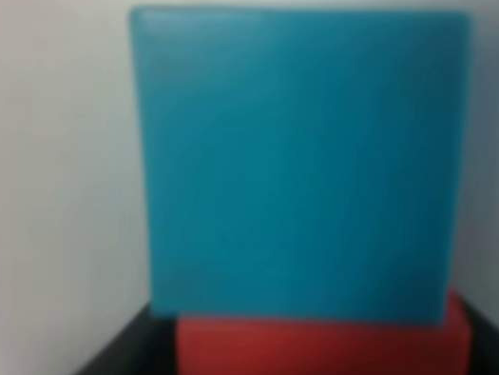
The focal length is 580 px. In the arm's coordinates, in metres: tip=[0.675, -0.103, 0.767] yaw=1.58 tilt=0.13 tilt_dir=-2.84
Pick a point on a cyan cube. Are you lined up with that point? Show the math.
Cyan cube: at (299, 164)
Going straight down, the gripper lands at: (289, 318)
Error right in the image ≈ 0.000 m
Error up in the image ≈ 0.039 m
Image right, in the arm's axes = (cos(yaw), sin(yaw)) = (cos(1.58), sin(1.58)) = (-0.009, 1.000)
Image up, in the arm's axes = (-sin(yaw), cos(yaw)) = (-1.000, -0.009)
Move = error right × image right + error up × image up = 0.000 × (-0.009, 1.000) + 0.039 × (-1.000, -0.009) = (-0.039, 0.000) m
Target = tip + move = (0.675, -0.103) + (-0.039, 0.000) = (0.636, -0.103) m
Length of the move = √((-0.039)² + 0.000²) = 0.039 m
Lined up (within 0.02 m)? 0.039 ≥ 0.02, so no
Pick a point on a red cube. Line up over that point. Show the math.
Red cube: at (324, 360)
Going straight down, the gripper lands at: (289, 318)
Error right in the image ≈ 0.005 m
Error up in the image ≈ 0.006 m, ignoring height (the point only appears below the landing spot because of the viewpoint)
Image right, in the arm's axes = (cos(yaw), sin(yaw)) = (cos(1.58), sin(1.58)) = (-0.009, 1.000)
Image up, in the arm's axes = (-sin(yaw), cos(yaw)) = (-1.000, -0.009)
Move = error right × image right + error up × image up = 0.005 × (-0.009, 1.000) + 0.006 × (-1.000, -0.009) = (-0.006, 0.005) m
Target = tip + move = (0.675, -0.103) + (-0.006, 0.005) = (0.669, -0.098) m
Length of the move = √((-0.006)² + 0.005²) = 0.008 m
Lined up already (within 0.02 m)? 0.008 < 0.02, so yes
